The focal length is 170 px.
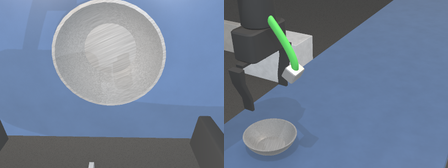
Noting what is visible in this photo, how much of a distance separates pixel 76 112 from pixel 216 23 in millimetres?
218

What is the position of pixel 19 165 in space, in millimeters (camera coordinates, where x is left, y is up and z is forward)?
(872, -772, 1661)

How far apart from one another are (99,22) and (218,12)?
0.428ft

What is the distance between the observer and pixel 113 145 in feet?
4.758

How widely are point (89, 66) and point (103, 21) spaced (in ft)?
0.195

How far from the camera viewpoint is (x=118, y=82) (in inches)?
8.71

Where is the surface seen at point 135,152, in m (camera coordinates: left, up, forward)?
(-0.203, -0.587, 1.484)

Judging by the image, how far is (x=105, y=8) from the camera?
168 mm

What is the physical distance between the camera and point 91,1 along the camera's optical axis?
0.152 metres

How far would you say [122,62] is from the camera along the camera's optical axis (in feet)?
0.710

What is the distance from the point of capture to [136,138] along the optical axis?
1.396 meters

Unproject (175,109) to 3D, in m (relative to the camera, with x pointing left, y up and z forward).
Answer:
(-0.095, -0.037, 0.255)

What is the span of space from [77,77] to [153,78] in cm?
9.1

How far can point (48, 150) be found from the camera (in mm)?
1524

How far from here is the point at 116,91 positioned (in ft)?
0.714

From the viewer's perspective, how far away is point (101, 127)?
28.1 cm

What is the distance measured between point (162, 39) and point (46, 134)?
0.244m
